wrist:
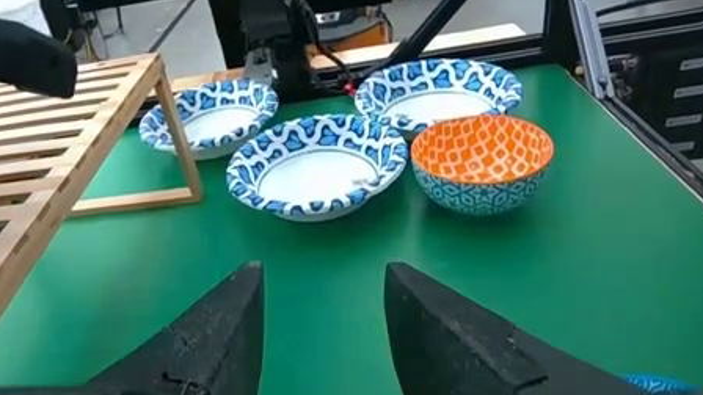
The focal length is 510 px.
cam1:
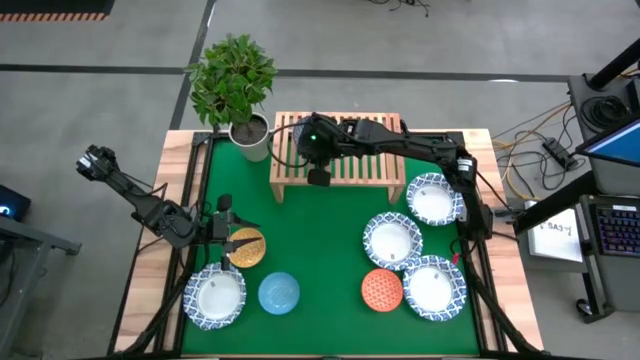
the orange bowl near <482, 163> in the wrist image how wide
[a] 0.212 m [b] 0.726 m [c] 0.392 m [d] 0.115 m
d

